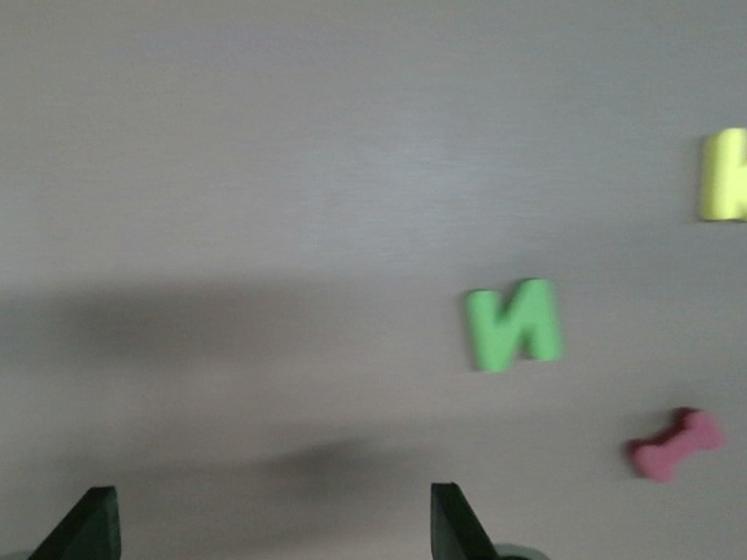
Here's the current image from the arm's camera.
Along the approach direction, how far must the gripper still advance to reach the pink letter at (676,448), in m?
0.038

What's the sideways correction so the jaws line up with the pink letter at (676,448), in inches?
right 6.0

